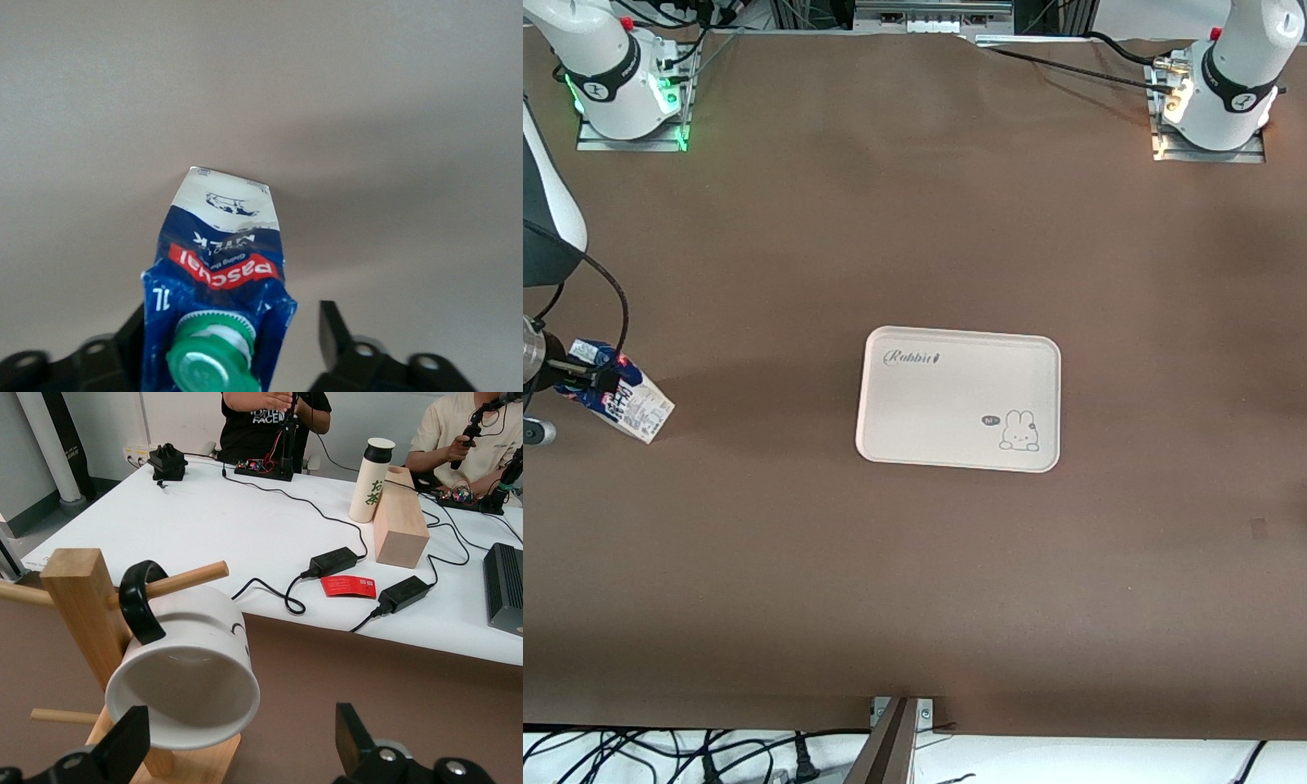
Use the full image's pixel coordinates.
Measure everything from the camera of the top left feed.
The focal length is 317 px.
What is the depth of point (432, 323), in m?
0.362
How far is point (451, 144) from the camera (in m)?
0.300
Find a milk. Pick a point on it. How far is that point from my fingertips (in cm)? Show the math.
Where the fingertips would meet: at (242, 312), depth ≈ 16.4 cm
Milk: at (216, 262), depth ≈ 15.8 cm
Forward = object depth - fingertip depth = 15.8 - 16.4 = -0.6 cm
Right of the fingertips ≈ -1.2 cm
Down from the fingertips ≈ -2.8 cm
Total distance = √(forward² + right² + down²) = √((-0.6)² + (-1.2)² + (-2.8)²) = 3.1 cm
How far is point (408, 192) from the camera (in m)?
0.312
